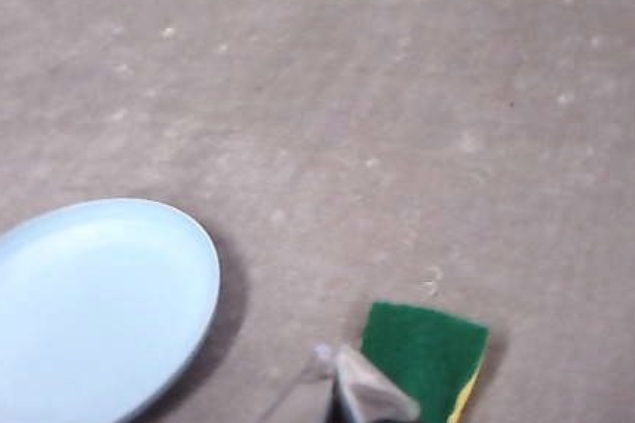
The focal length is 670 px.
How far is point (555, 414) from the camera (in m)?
0.35
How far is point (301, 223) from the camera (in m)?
0.48
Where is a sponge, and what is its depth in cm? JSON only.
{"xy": [426, 351], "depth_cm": 35.3}
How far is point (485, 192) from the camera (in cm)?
47.5
